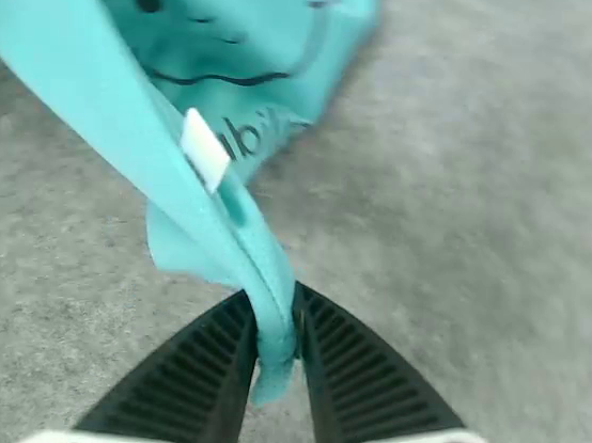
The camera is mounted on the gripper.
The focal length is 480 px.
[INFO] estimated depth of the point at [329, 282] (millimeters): 251
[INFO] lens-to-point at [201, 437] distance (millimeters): 81
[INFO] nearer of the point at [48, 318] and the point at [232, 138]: point at [232, 138]
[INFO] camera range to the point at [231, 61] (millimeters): 195
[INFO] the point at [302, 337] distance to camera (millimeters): 120
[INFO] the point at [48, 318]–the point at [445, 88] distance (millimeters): 220
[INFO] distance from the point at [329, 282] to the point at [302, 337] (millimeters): 133
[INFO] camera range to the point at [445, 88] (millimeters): 231
